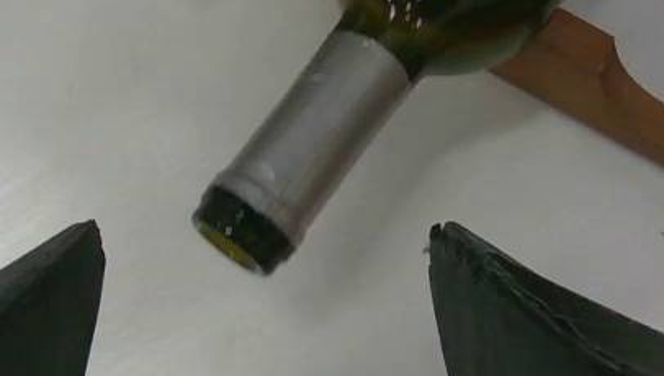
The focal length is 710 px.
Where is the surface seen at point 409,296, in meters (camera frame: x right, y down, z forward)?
(0.028, 0.040, 0.265)

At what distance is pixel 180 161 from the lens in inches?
10.38

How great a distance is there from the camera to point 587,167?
0.917 ft

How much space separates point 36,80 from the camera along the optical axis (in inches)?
10.33

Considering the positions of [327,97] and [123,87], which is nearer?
[327,97]

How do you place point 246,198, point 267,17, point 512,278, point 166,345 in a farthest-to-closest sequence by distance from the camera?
point 267,17
point 166,345
point 246,198
point 512,278

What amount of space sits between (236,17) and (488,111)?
10.5cm

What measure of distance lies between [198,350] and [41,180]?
8.6cm

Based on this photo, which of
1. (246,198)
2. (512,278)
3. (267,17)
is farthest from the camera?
(267,17)

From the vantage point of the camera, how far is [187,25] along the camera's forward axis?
0.891 feet

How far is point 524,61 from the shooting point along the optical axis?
258 millimetres

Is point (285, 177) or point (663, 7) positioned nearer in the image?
point (285, 177)

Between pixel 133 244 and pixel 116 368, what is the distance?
0.146 feet

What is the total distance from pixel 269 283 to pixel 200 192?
0.043m

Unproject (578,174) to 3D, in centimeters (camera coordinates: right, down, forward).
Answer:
(9.3, -0.6, 27.9)

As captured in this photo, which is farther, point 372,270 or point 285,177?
point 372,270

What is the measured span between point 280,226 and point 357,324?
94 millimetres

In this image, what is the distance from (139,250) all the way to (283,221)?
3.85 inches

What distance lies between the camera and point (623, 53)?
0.288 meters

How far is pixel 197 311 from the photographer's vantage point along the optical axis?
256mm

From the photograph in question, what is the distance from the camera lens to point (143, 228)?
25.9 centimetres

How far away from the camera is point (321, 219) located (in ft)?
0.872

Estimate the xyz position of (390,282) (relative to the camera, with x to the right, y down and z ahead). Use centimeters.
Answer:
(2.1, 3.4, 26.5)
